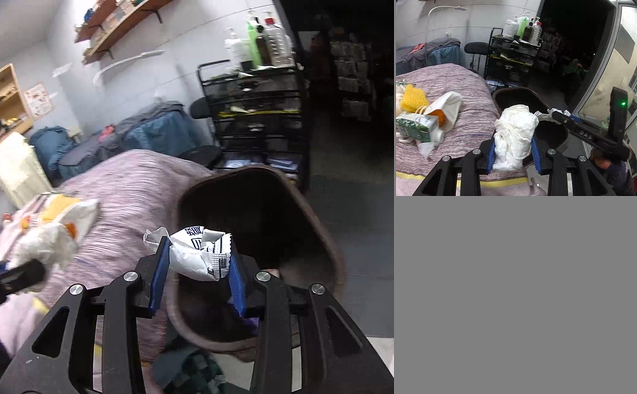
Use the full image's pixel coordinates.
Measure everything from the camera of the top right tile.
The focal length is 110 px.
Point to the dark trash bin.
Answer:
[550,132]

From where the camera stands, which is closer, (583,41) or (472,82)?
(472,82)

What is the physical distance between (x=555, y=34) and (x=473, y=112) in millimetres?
2933

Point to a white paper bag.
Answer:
(446, 104)

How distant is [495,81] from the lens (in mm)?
808

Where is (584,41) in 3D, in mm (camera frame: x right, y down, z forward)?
(1999, -1725, 2298)

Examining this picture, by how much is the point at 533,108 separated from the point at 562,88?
7.371 ft

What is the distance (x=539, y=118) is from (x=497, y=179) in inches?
5.65

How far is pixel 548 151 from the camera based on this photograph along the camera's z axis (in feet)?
0.240

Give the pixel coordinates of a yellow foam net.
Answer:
(413, 98)

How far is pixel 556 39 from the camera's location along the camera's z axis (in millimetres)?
2317

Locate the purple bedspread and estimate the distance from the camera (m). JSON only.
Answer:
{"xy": [455, 79], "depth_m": 0.285}

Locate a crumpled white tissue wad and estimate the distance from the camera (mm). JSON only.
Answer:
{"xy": [515, 132], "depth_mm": 100}

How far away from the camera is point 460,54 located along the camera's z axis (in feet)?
3.576

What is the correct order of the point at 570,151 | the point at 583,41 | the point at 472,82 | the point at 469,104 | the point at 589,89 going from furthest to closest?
the point at 583,41 > the point at 589,89 > the point at 570,151 > the point at 472,82 > the point at 469,104

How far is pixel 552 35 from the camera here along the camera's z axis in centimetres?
229.6

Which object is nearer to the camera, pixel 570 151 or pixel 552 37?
pixel 570 151

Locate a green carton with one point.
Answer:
(414, 127)

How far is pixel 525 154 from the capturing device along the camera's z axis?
98 millimetres

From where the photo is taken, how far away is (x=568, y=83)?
1.987 m

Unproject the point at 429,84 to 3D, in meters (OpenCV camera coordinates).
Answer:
(-0.272, -0.047, 0.245)

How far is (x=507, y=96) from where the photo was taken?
44.4 cm

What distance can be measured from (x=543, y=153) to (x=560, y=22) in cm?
316.8
